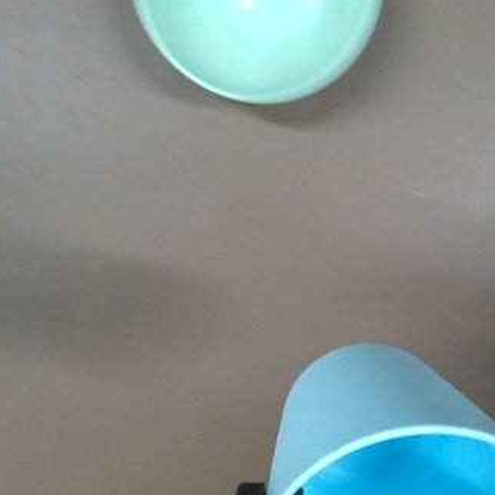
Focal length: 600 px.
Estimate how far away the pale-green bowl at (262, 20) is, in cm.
33.2
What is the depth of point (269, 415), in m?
0.438
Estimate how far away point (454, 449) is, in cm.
20.2
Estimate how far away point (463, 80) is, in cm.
39.1
